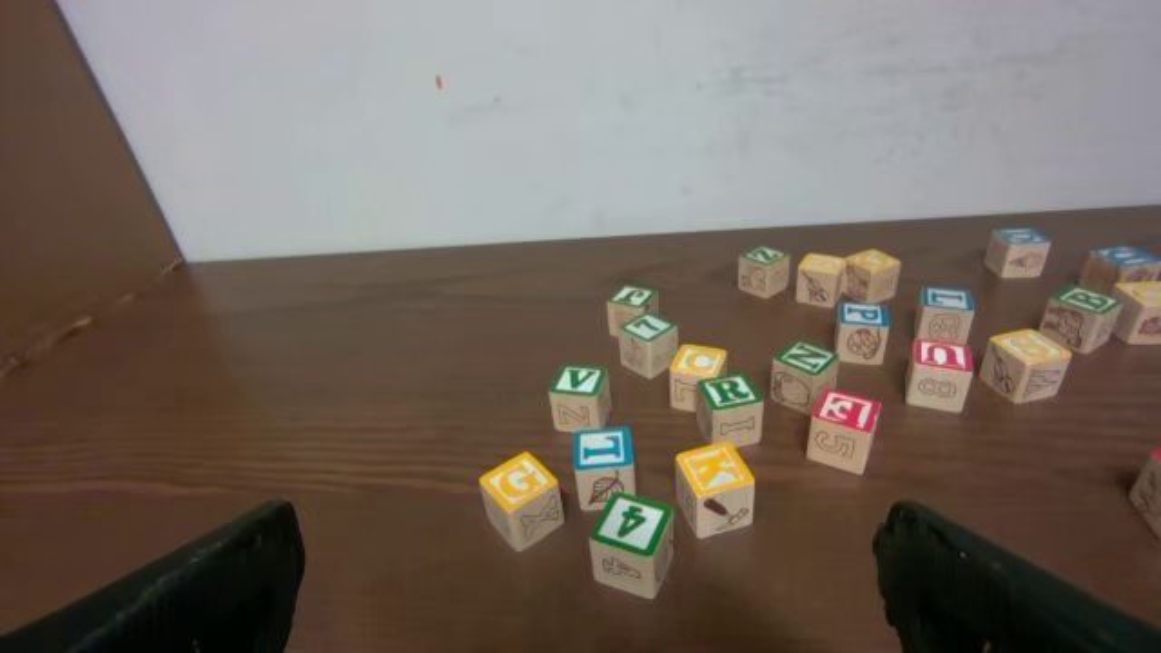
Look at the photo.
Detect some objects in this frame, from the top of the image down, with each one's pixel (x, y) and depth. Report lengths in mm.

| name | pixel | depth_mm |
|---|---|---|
| wooden alphabet block | [1011, 253] | 456 |
| wooden alphabet block | [764, 271] | 468 |
| wooden alphabet block | [871, 276] | 440 |
| wooden alphabet block | [820, 278] | 447 |
| wooden alphabet block | [944, 314] | 388 |
| wooden alphabet block | [1076, 318] | 373 |
| wooden alphabet block | [862, 331] | 379 |
| wooden alphabet block | [648, 343] | 386 |
| wooden alphabet block | [1020, 365] | 334 |
| wooden alphabet block | [690, 365] | 360 |
| wooden alphabet block | [804, 370] | 344 |
| wooden alphabet block | [940, 374] | 335 |
| wooden alphabet block | [579, 396] | 346 |
| wooden alphabet block | [730, 409] | 323 |
| wooden alphabet block | [840, 436] | 306 |
| wooden alphabet block | [603, 459] | 298 |
| wooden alphabet block | [715, 487] | 276 |
| wooden alphabet block | [521, 497] | 282 |
| wooden alphabet block | [632, 539] | 256 |

